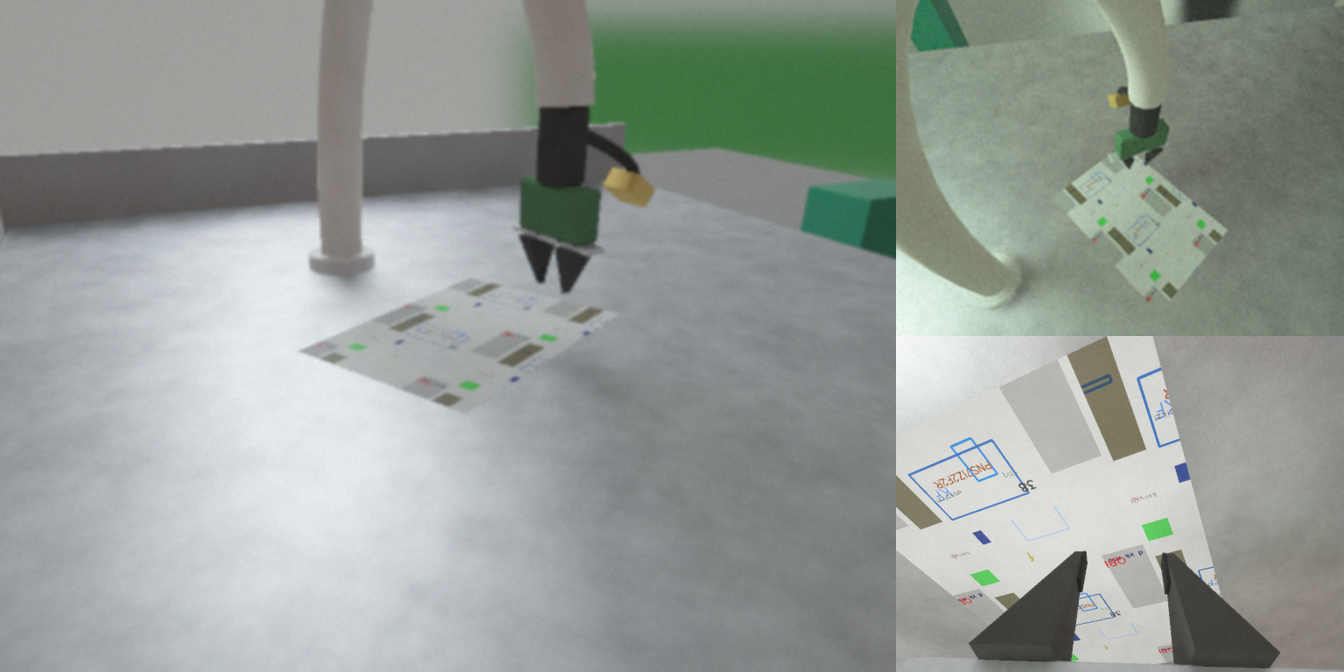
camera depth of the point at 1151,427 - 5.1 inches
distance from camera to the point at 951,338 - 4.3 inches
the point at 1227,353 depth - 4.4 inches
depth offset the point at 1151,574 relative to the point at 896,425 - 2.5 inches
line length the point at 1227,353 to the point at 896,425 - 6.5 inches
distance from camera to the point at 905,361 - 4.5 inches
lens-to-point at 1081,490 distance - 6.0 inches
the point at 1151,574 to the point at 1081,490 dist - 3.5 inches
